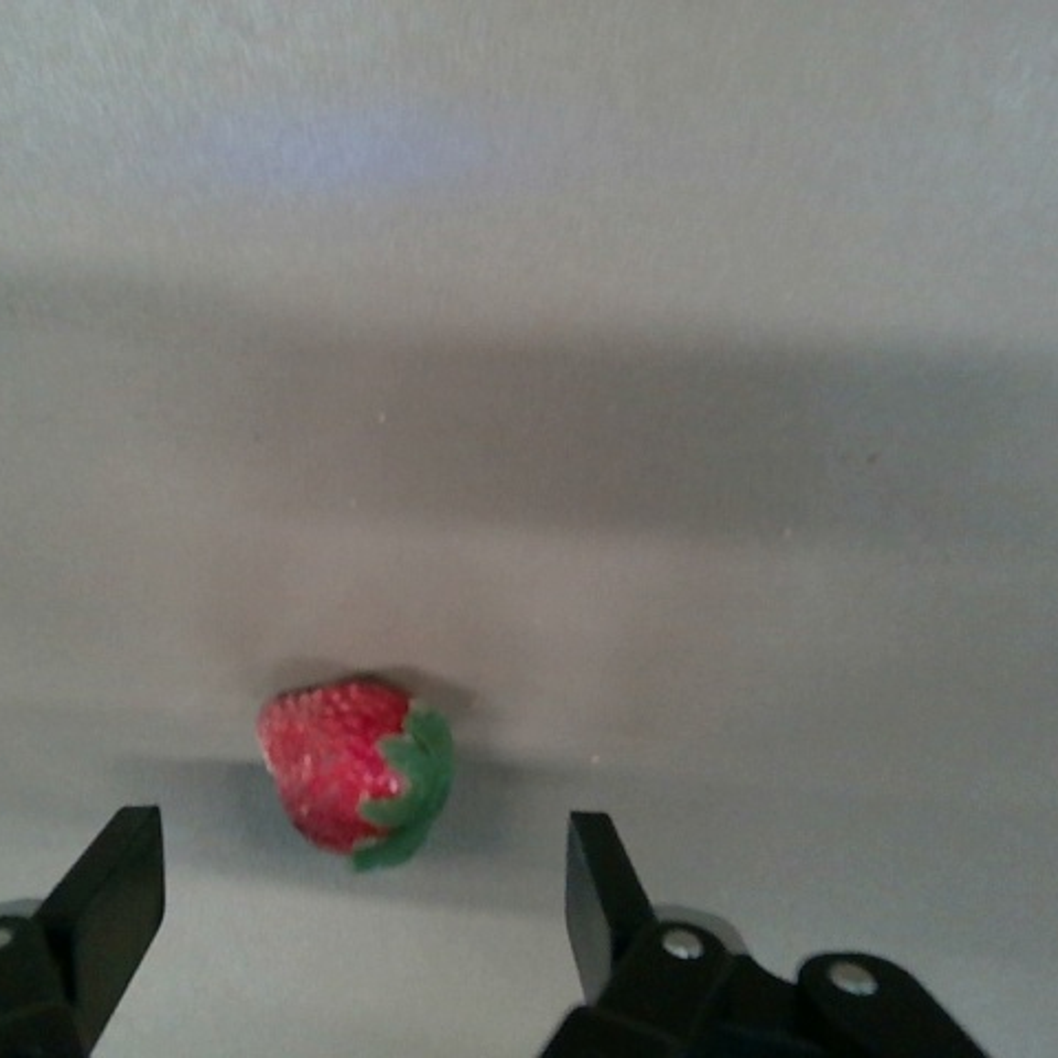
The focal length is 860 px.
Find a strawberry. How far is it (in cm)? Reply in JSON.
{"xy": [358, 759], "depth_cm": 14.4}
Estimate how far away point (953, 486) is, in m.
0.142
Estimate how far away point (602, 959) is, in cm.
12.2
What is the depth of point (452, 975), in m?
0.185
